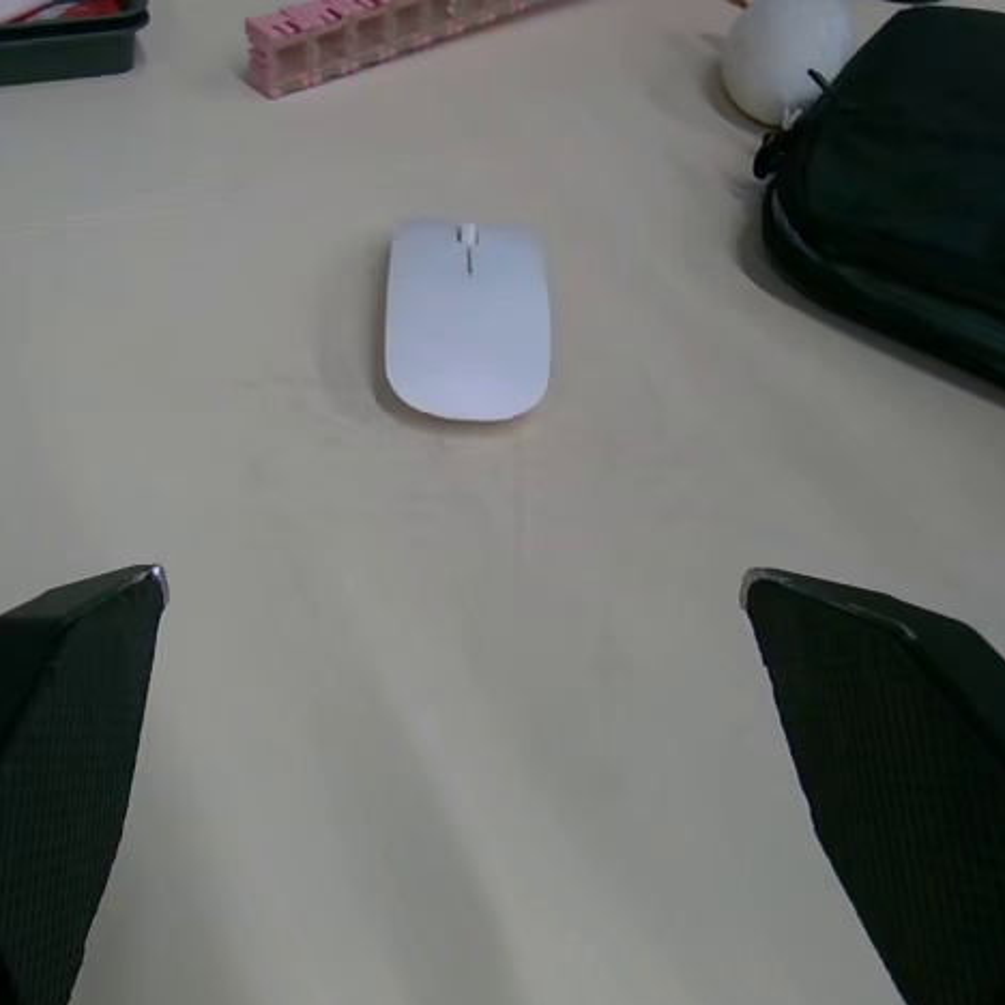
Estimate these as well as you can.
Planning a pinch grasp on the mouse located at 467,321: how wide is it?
Approx. 5.7 centimetres
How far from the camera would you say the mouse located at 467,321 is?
Approx. 28.5 centimetres
